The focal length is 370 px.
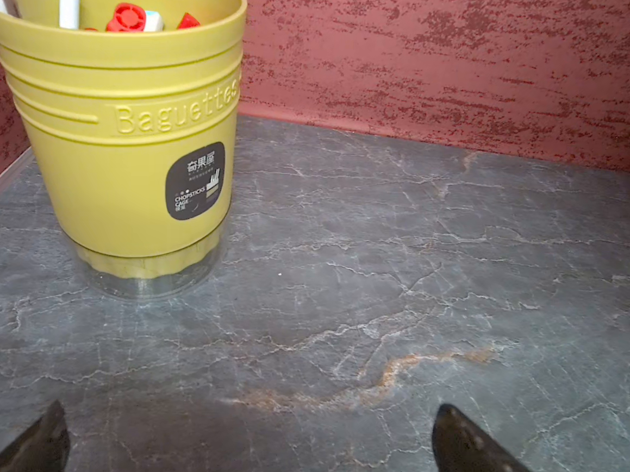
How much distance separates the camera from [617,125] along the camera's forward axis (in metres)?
0.467

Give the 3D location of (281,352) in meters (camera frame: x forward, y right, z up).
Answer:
(0.223, -0.022, -0.065)

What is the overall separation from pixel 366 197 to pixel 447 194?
0.265 ft

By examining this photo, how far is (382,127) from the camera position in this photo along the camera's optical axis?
1.515 ft

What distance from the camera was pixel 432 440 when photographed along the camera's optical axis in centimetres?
10.4

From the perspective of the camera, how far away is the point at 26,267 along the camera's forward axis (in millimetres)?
219

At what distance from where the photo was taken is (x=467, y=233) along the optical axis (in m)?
0.338

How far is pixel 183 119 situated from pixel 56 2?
10.8 cm

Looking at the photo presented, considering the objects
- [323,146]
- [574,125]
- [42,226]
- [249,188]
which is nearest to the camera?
[42,226]

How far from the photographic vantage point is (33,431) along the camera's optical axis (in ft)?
0.249

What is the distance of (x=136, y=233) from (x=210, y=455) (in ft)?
0.359

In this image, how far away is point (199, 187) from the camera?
181mm

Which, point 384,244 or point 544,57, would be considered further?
point 544,57

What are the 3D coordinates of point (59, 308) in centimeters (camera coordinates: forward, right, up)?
(20.6, -15.9, -4.3)

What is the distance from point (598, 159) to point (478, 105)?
0.543 feet

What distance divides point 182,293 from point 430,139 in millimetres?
359

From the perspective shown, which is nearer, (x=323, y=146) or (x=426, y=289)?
(x=426, y=289)

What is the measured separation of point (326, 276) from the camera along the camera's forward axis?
0.895 ft

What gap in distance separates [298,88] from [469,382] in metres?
0.327

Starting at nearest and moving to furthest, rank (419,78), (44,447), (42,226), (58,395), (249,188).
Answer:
(44,447) < (58,395) < (42,226) < (249,188) < (419,78)

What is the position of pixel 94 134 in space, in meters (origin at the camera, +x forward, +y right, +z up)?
(0.135, -0.090, 0.039)

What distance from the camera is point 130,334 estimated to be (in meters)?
0.207

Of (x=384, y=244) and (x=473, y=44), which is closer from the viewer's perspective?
(x=384, y=244)
